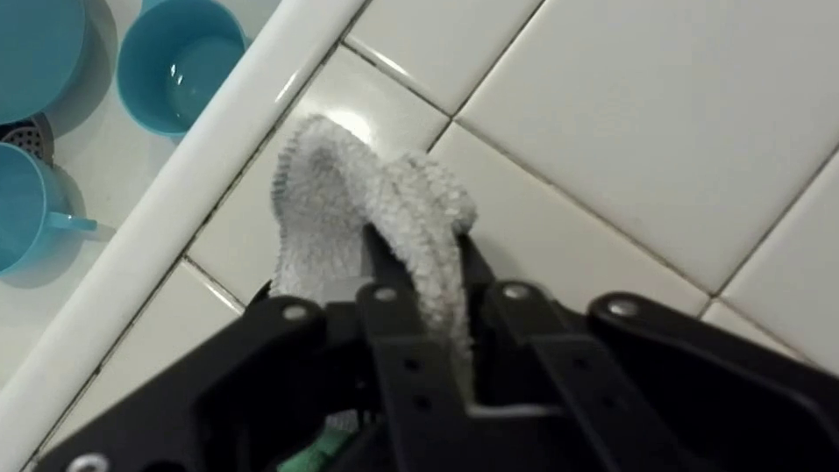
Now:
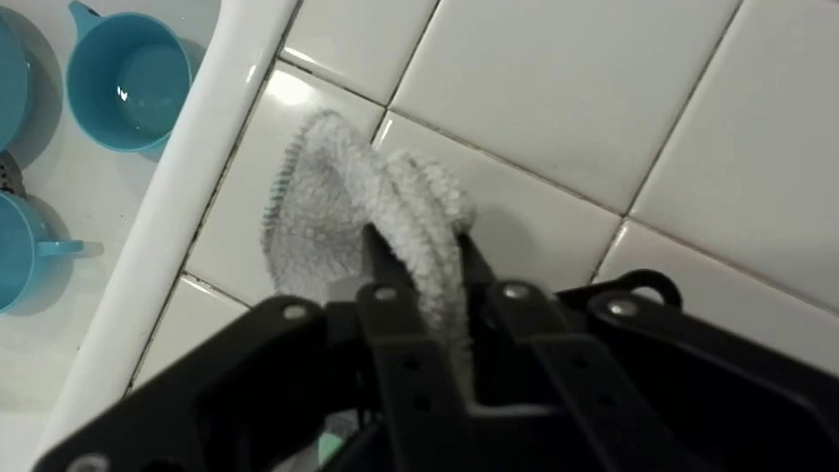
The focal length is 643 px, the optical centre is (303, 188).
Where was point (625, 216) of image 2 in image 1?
[715, 297]
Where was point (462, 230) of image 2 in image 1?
on the gripper
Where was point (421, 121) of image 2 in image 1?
[488, 140]
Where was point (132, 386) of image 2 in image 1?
[105, 373]
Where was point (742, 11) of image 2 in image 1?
out of view
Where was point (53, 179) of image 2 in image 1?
[84, 153]
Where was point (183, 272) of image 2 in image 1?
[184, 258]
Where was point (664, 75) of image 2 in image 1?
[789, 141]
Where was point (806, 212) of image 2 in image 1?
out of view
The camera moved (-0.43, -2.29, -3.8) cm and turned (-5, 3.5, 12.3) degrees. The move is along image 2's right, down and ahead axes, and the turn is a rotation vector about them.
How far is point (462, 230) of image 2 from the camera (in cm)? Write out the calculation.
Same point in image 1: it moves with the camera, so can't triangulate
Depth ~ 16.3 cm
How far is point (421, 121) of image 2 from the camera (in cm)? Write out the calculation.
Same point in image 1: (488, 140)
Lens distortion: small
With the camera's turn undone = (488, 140) rotated by (5, -3.5, -12.3) degrees = (428, 50)
Shift in y = 50 - 121 = -71 px
Pixels from centre = 50 - 188 = -138 px
Depth = (focal length * move down - pixels from centre * move ahead) / shift = (643 * (-2.29) - (-138) * (-3.8)) / (-71) = (-1472.47 - 524.4) / (-71) = -1996.87 / (-71) = 28.1 cm
